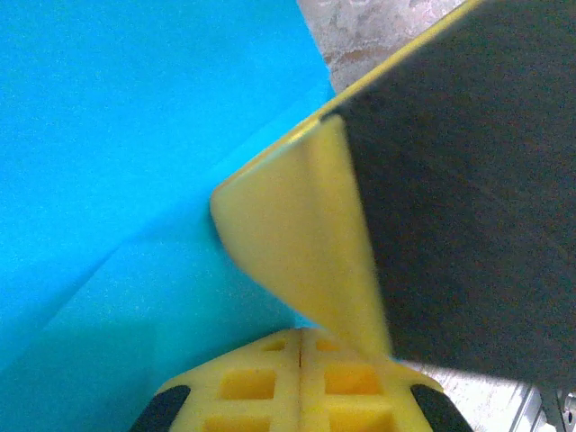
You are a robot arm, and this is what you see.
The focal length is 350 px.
How far do you reckon point (372, 137) is from the paper at pixel (136, 162)? -> 4.7 centimetres
Compare the depth of point (87, 404) and point (372, 137); which is closer to the camera? -> Point (372, 137)
How far away from the viewer does point (112, 56) sit? -> 6.2 centimetres
How far away from the viewer does the paper at pixel (136, 162) sit? -> 6.6 centimetres
I'd like the distance from the camera to point (139, 226). -> 6.7 centimetres
What distance is point (140, 282) from the camera at? -> 6.8 centimetres
camera to point (122, 267) distance pls -> 6.6 centimetres
depth of point (184, 309) -> 7.3 centimetres
